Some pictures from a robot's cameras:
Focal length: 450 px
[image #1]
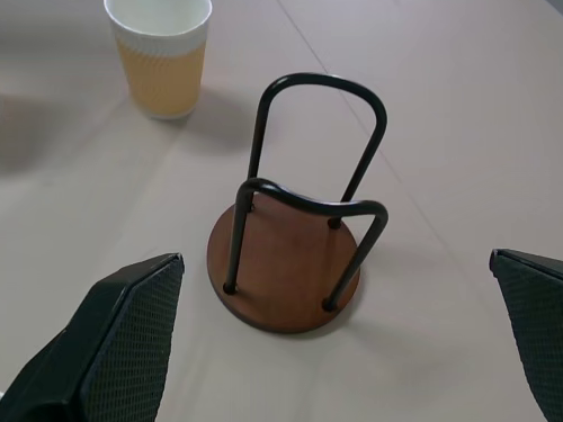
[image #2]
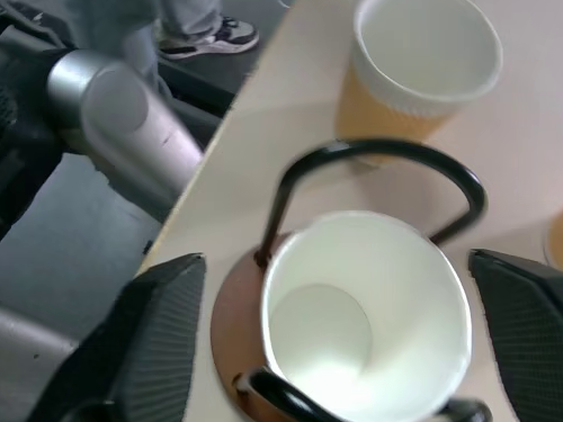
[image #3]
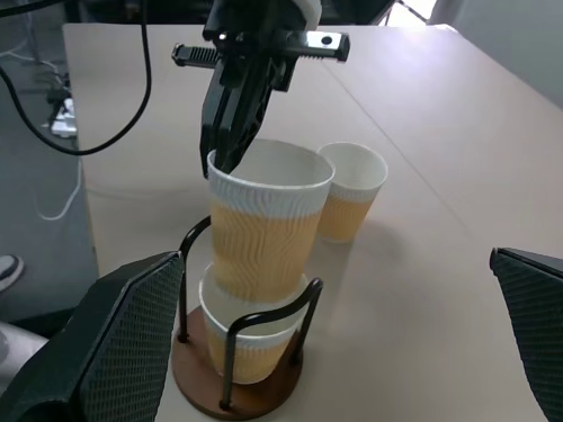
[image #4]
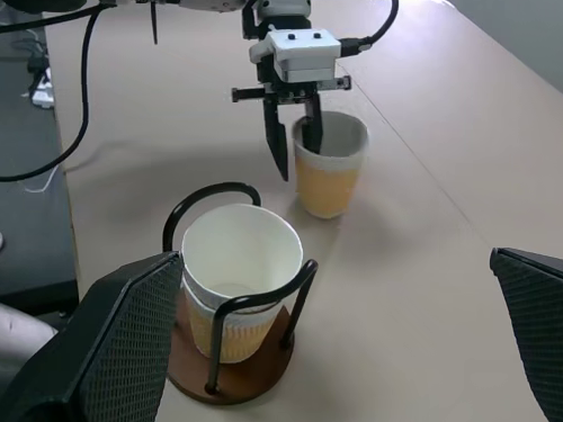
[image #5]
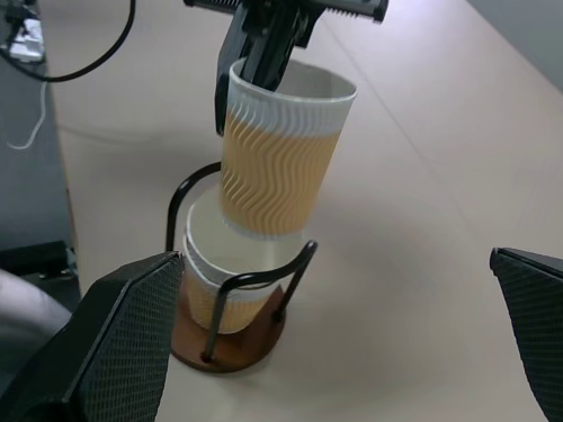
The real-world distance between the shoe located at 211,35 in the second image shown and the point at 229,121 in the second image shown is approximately 108 cm.
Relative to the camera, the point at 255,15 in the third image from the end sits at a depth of 24 cm.
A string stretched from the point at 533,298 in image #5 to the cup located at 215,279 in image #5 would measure 19 cm.
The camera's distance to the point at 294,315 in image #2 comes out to 24 cm.
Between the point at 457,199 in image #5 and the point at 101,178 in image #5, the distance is 38 cm.
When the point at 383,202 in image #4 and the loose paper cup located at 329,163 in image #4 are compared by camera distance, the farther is the point at 383,202 in image #4.
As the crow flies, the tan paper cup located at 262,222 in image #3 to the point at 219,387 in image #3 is 16 cm.
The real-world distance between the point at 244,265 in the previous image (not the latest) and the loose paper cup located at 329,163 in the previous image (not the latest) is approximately 14 cm.
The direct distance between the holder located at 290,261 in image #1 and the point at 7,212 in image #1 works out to 18 cm.
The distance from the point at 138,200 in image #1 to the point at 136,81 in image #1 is 9 cm.
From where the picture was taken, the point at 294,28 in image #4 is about 38 cm away.
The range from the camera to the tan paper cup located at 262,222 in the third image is 24 cm.
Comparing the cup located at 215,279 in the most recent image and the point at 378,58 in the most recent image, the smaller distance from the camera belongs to the cup located at 215,279 in the most recent image.
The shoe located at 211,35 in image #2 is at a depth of 125 cm.
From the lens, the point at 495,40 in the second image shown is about 22 cm away.
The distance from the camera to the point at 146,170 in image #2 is 45 cm.
